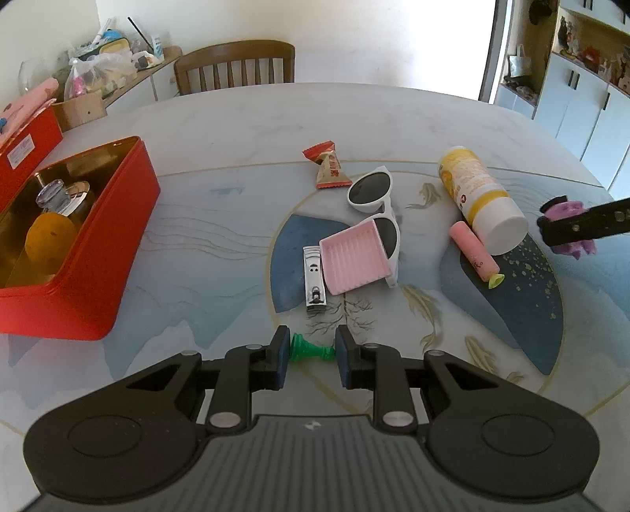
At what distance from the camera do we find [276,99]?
0.425m

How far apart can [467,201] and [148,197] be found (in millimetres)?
285

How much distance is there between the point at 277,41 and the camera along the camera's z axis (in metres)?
0.818

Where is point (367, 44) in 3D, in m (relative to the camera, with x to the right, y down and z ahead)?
(0.220, -0.851, 0.905)

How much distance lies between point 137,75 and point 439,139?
2.694ft

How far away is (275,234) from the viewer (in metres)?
0.229

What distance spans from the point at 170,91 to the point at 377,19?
2.684ft

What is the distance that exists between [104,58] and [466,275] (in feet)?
2.938

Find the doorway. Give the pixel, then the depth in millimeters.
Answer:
[488,47], 852 millimeters

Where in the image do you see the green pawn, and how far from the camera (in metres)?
(310,349), 0.156 metres

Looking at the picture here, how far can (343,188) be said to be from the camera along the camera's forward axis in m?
0.266

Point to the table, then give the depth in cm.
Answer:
(354, 117), 37.4 cm

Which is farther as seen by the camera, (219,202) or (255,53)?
(255,53)

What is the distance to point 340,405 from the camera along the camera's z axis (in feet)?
0.480

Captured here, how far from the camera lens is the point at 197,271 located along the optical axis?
206 mm

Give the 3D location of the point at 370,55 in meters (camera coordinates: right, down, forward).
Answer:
(0.234, -0.817, 0.941)

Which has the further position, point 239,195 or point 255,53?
point 255,53

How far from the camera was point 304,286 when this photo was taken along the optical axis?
0.197 metres

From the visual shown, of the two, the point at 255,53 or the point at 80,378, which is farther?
the point at 255,53

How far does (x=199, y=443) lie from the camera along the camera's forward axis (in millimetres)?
50
